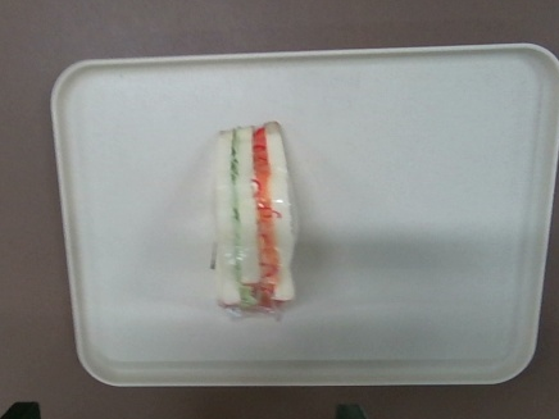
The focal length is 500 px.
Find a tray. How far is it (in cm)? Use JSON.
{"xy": [423, 150], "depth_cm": 37.9}
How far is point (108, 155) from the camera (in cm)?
39.3
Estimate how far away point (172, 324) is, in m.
0.424
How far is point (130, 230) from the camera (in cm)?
40.6
